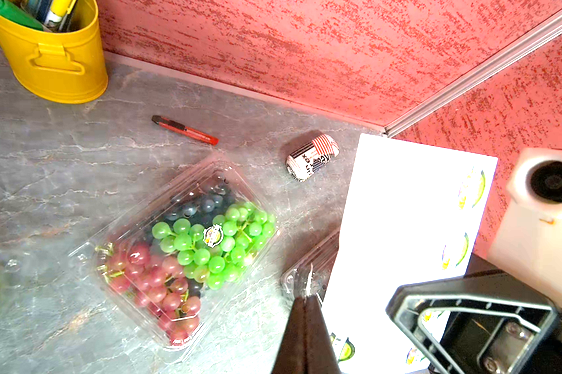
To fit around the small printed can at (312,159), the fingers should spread 5.7 centimetres.
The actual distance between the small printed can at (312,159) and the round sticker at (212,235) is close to 26.8 centimetres.
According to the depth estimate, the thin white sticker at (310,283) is 33.7 centimetres from the camera.
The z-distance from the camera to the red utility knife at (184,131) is 37.7 centimetres.
